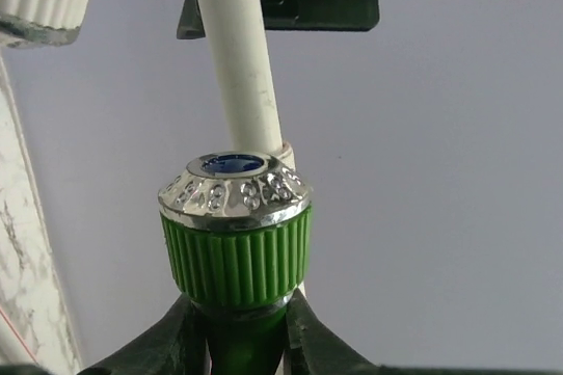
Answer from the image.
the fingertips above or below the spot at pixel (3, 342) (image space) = Above.
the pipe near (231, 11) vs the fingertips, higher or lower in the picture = Higher.
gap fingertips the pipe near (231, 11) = 11 centimeters.
